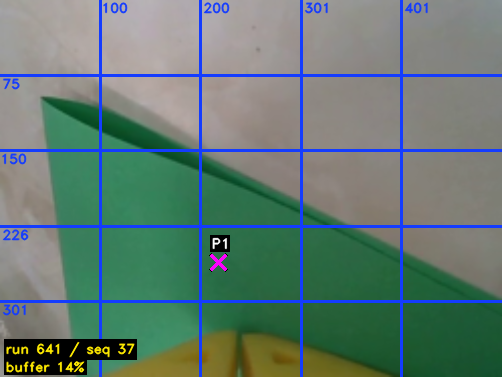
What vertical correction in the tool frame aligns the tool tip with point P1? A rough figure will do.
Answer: About 2 cm up.
